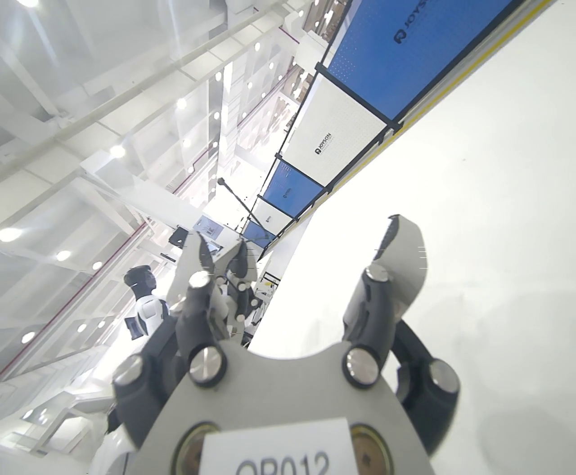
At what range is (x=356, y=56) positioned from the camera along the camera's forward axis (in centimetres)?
185.0

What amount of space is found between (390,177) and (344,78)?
2162 millimetres

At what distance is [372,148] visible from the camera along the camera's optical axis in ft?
8.065

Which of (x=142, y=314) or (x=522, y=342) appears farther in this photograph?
(x=142, y=314)

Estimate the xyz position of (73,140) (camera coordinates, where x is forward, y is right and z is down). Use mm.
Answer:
(4051, -4492, -1745)

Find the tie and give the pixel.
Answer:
(234, 195)

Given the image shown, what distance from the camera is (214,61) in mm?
5427

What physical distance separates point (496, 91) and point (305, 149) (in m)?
2.750

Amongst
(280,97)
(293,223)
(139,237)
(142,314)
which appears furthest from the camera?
(280,97)

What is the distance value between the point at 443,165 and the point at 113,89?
657.9cm

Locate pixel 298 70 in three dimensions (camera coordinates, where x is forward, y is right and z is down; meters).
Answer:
(6.676, 0.205, -5.142)

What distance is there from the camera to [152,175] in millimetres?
5957

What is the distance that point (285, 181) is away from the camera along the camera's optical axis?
3518 millimetres

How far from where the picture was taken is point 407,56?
1719 mm

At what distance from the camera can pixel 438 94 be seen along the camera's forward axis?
5.649ft

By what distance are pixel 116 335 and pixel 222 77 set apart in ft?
27.644

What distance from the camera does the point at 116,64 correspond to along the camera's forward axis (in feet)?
13.877

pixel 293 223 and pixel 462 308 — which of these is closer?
pixel 462 308
